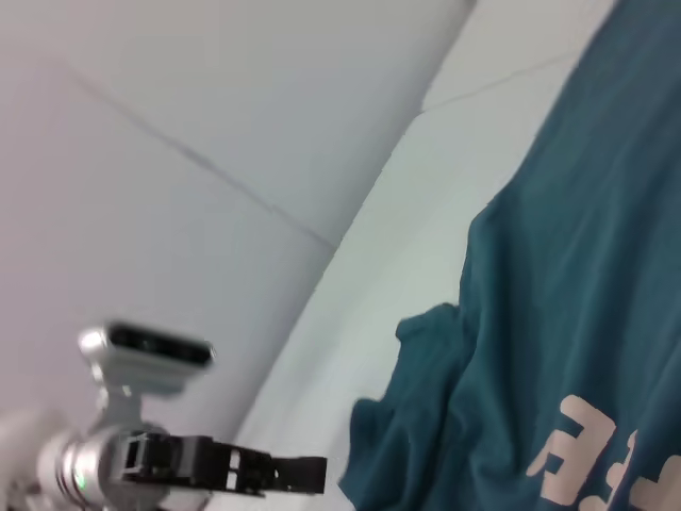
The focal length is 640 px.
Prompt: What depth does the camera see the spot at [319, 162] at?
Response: Approximately 35.0 inches

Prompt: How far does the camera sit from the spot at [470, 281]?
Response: Approximately 19.4 inches

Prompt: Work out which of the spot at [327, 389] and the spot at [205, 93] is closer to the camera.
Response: The spot at [327, 389]

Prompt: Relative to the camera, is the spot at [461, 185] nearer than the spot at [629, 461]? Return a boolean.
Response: False

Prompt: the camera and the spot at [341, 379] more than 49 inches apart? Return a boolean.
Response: False

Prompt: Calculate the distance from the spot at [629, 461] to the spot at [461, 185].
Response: Approximately 15.6 inches

